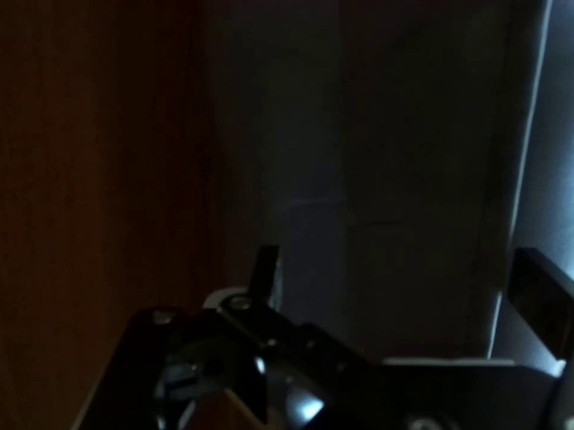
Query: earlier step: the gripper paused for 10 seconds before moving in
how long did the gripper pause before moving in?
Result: 10 seconds
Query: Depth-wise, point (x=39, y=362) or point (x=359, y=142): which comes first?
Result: point (x=359, y=142)
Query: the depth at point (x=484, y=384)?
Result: 8.7 centimeters
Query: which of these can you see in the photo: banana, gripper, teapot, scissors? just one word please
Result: gripper
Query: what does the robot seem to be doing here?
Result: it's too dark to say for sure, but the gripper seems to be held near some dark, flat surfaces.
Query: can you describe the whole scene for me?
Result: it's a very dim view with a black gripper along the bottom. there's a reddish-brown surface on the left and a dark greyish area in the middle. on the right there's a bluish-grey shiny surface with a bright vertical edge.
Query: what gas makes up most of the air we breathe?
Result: nitrogen
